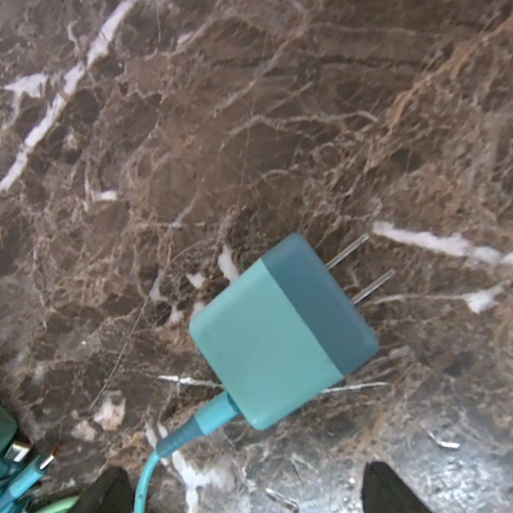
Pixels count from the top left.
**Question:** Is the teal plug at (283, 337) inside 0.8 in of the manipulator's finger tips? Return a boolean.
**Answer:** False

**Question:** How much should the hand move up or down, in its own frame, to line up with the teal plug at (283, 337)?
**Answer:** Up by 1.2 in

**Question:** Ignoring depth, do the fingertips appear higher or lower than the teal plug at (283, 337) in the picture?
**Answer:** Lower

